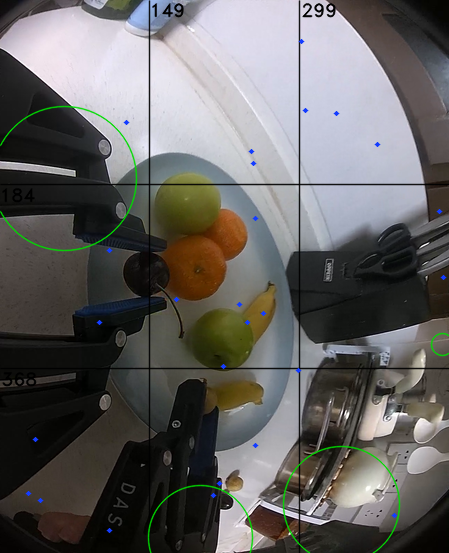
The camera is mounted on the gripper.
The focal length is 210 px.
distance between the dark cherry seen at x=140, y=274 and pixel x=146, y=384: 87 mm.
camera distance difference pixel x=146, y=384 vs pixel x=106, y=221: 65 mm.
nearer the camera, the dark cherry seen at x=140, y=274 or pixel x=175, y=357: The dark cherry seen at x=140, y=274.
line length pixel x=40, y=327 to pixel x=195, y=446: 116 mm.
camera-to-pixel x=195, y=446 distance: 83 mm.
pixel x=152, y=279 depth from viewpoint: 114 mm.
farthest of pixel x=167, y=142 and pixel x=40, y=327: Pixel x=167, y=142.
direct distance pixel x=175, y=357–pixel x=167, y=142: 201 mm.
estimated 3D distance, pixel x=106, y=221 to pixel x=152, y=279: 48 mm.
